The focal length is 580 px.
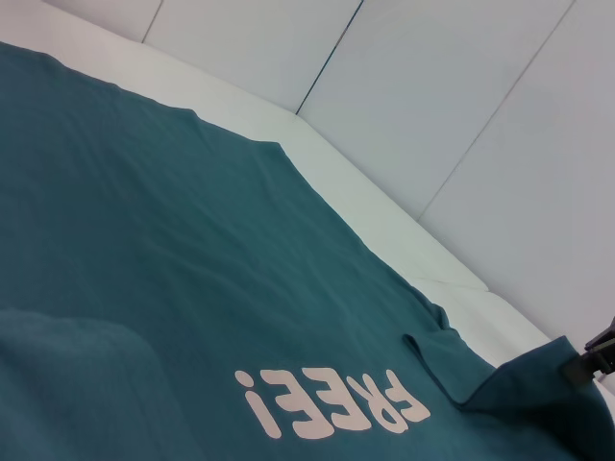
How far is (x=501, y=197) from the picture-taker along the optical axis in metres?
0.914

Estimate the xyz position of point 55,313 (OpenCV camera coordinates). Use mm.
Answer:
(-126, 41, 302)

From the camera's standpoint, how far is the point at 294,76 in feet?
3.779

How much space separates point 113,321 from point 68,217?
0.101m

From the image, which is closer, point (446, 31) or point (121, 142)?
point (121, 142)

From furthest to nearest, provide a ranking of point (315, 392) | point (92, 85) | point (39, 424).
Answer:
point (92, 85), point (315, 392), point (39, 424)

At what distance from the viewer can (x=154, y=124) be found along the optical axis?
2.097 feet

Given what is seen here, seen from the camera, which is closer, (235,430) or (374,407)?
(235,430)

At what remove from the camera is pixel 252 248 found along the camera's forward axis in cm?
51.0

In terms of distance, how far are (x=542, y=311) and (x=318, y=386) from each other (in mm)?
585

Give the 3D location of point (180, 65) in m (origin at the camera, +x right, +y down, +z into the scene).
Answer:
(-0.199, -0.278, 0.969)

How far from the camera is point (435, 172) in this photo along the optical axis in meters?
0.992

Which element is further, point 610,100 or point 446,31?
point 446,31

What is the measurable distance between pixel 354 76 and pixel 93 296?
888mm

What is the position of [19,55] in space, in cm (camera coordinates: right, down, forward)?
(-27.1, -17.3, 57.1)

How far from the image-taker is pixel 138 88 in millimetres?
728

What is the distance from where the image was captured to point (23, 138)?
1.458 ft

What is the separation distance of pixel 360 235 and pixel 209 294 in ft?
1.210

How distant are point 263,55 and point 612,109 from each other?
0.589 metres

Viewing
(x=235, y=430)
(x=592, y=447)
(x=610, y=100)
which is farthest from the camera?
(x=610, y=100)

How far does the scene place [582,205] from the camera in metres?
0.834

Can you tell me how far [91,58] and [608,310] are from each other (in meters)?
0.751

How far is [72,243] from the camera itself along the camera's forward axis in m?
0.364
